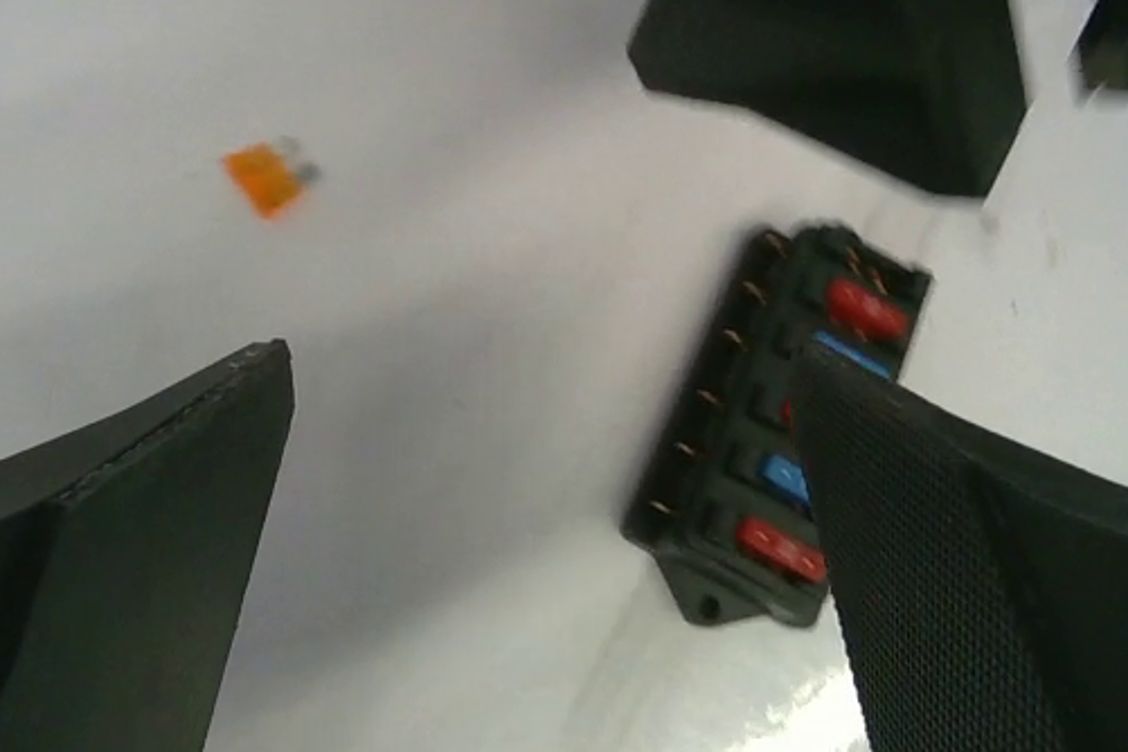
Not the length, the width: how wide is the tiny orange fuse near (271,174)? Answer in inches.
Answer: I'd estimate 0.7 in.
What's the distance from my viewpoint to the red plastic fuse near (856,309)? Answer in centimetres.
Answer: 21.3 cm or so.
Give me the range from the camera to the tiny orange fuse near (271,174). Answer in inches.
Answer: About 9.1 in from the camera.
